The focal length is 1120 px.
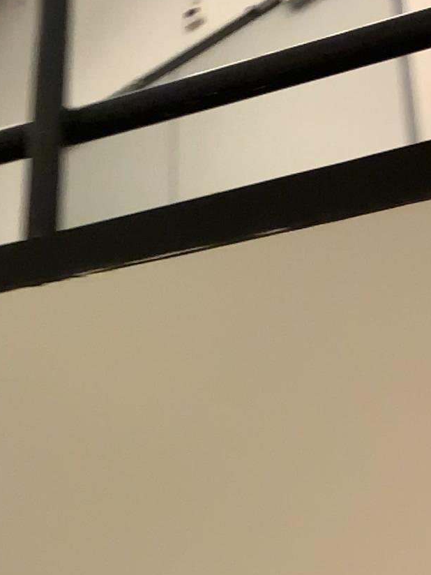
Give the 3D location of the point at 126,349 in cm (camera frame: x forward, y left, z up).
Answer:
(85, 7, -5)

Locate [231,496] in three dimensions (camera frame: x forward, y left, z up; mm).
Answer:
(757, -11, -142)

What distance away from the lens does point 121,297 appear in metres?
0.87

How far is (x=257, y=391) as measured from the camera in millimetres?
792

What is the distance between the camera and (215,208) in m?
0.90

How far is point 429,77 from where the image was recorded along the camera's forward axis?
11.2ft

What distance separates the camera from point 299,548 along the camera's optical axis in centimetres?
72

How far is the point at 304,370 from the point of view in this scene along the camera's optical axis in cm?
79

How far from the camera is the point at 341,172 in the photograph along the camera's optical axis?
86cm

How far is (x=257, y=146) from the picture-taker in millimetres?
3724

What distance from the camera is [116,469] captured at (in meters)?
0.80
